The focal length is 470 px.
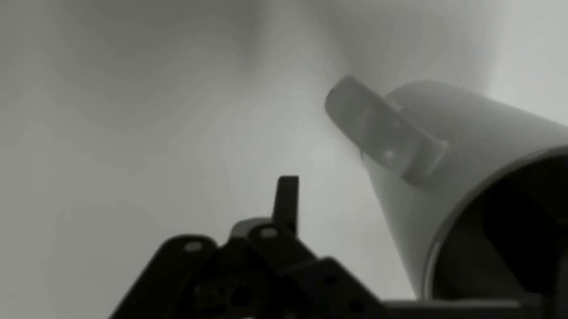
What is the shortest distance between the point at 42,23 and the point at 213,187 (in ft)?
0.369

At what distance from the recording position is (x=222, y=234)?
10.52 inches

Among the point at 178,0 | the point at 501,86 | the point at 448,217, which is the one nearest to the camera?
the point at 448,217

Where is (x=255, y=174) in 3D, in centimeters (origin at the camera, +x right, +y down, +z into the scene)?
(-1.5, 0.8, 25.4)

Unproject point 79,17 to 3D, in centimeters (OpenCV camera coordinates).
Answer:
(-9.4, -6.6, 22.0)

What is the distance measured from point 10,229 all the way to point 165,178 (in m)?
0.088

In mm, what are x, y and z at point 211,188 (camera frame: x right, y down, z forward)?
(-39, 15, 256)

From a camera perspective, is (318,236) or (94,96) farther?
(318,236)

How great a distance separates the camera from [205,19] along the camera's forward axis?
0.222m

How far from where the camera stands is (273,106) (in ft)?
0.788

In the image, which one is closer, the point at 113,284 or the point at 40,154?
the point at 40,154

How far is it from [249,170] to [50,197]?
10.5cm

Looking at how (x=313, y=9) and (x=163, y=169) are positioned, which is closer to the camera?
(x=313, y=9)

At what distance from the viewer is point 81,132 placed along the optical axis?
0.790 ft

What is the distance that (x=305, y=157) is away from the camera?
25.2 centimetres

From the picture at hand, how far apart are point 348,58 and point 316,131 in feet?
0.138

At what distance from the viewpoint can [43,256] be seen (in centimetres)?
26.7

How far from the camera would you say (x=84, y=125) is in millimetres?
239

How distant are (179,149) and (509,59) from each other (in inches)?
7.05

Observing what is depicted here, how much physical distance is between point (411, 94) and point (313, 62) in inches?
2.02

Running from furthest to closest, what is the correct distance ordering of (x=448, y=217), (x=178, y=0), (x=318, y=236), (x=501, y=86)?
(x=318, y=236) → (x=501, y=86) → (x=178, y=0) → (x=448, y=217)

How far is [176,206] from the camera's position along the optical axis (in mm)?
259

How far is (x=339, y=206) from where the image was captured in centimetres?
26.4
